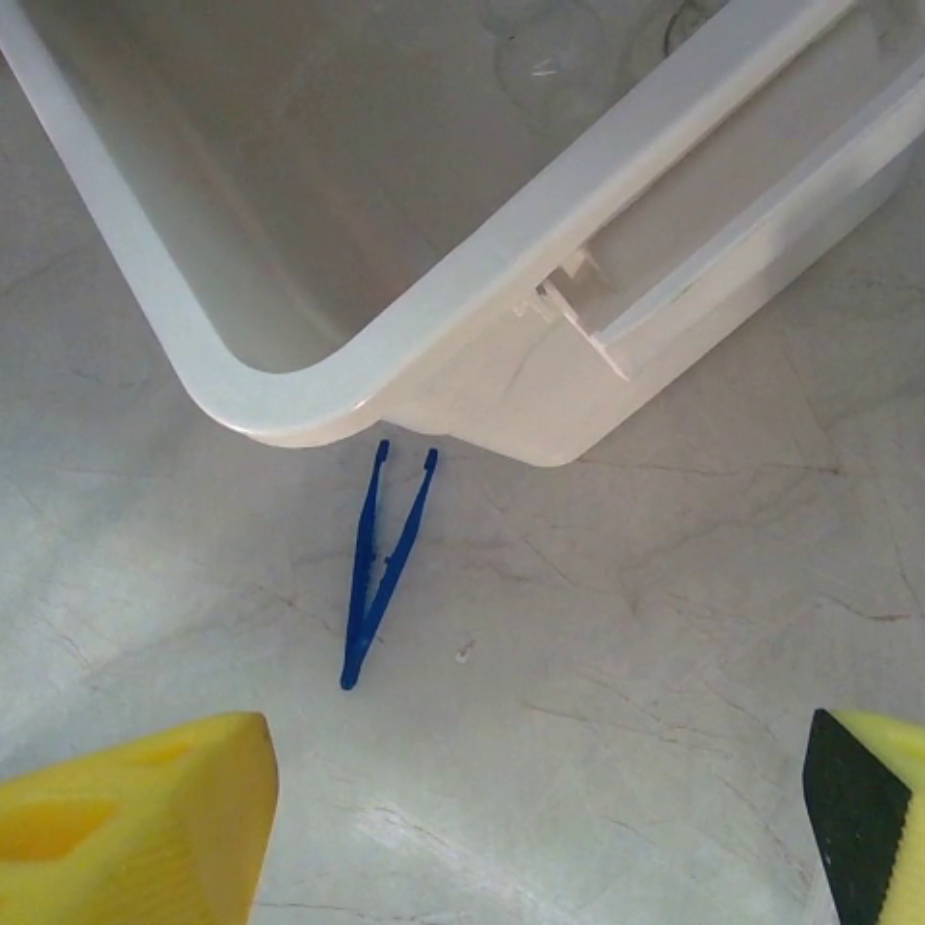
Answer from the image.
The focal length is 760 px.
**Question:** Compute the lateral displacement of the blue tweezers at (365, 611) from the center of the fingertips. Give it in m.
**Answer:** 0.072 m to the left

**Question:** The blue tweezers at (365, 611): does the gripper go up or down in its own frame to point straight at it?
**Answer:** down

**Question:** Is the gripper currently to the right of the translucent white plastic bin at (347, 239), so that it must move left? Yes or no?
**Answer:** yes

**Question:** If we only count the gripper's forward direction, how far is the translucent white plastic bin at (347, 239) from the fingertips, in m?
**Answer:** 0.309 m

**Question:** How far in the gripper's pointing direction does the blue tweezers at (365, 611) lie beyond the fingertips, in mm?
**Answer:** 195 mm

